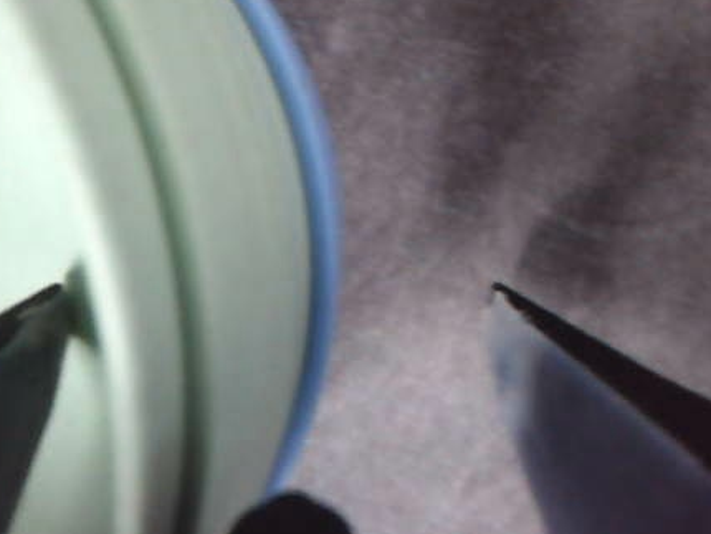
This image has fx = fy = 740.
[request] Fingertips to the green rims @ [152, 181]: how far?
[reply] 6.8 centimeters
